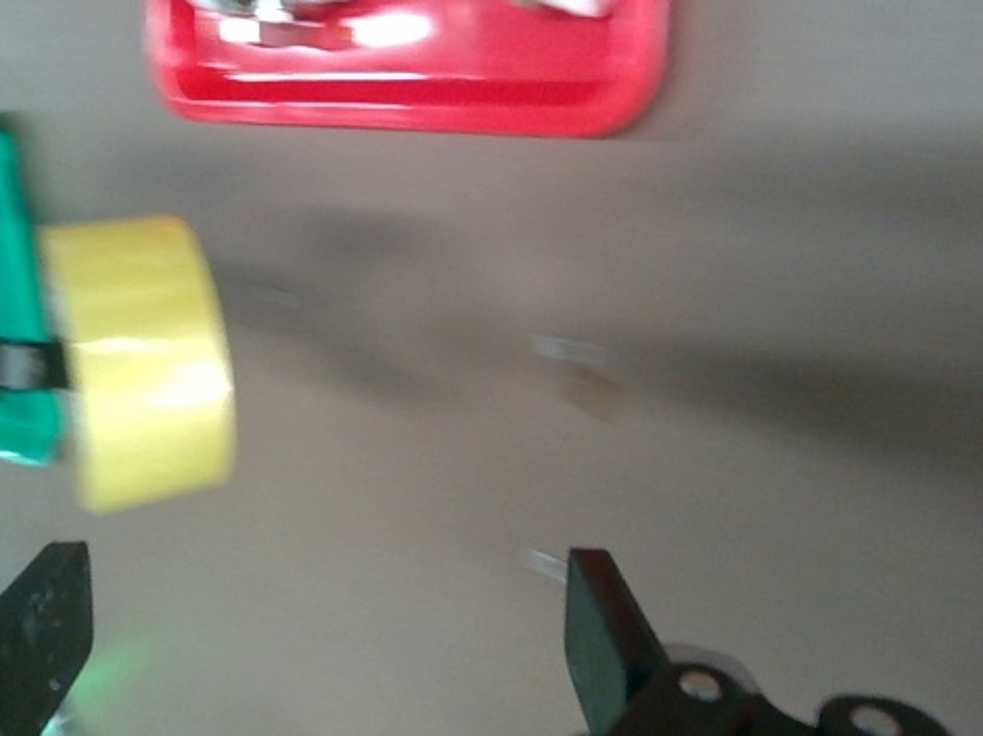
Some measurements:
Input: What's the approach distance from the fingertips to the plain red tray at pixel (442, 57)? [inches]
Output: 11.2 inches
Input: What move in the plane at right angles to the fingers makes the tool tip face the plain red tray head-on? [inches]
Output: Right by 1.6 inches, up by 5.6 inches
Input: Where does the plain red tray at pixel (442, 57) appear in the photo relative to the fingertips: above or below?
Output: Above
